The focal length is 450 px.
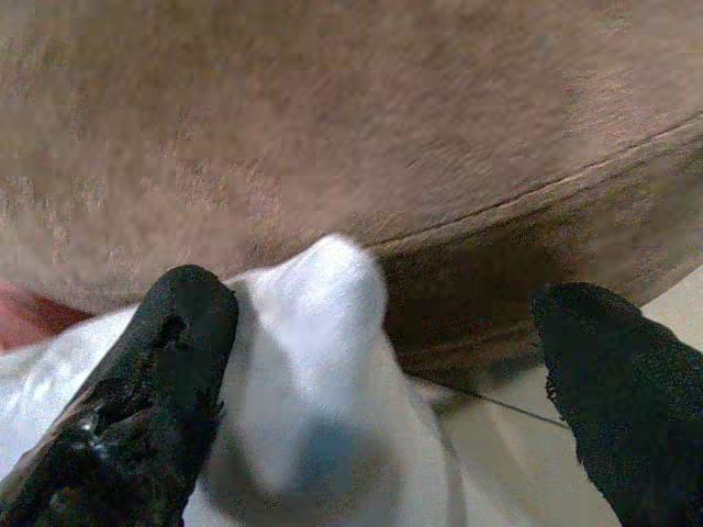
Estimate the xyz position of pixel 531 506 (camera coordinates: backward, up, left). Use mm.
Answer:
(-372, -209, -152)

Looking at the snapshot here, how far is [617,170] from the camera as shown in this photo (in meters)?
0.113

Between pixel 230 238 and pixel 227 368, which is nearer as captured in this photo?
pixel 227 368

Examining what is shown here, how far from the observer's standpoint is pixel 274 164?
0.391 ft

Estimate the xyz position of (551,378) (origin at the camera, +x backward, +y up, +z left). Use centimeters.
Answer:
(-9.5, -2.5, -4.3)

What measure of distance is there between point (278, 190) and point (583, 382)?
0.276ft

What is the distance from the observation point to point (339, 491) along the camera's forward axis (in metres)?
0.087

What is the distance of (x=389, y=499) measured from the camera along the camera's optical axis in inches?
3.53

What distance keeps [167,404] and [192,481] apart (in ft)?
0.043

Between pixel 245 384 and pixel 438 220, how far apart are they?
63 millimetres

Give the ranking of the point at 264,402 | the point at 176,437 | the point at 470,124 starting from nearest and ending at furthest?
the point at 176,437 < the point at 264,402 < the point at 470,124

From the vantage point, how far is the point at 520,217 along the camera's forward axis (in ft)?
0.386

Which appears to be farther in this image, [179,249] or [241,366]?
[179,249]

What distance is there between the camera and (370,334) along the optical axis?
0.088m

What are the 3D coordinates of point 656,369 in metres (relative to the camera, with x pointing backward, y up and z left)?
(-0.068, -0.017, -0.047)

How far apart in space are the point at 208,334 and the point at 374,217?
52mm

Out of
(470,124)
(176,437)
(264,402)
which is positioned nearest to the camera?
(176,437)

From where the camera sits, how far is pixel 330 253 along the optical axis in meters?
0.094

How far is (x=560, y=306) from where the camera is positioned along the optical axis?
9.3 centimetres

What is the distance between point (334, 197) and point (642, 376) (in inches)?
3.00

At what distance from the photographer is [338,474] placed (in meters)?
0.086

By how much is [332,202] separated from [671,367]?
79mm
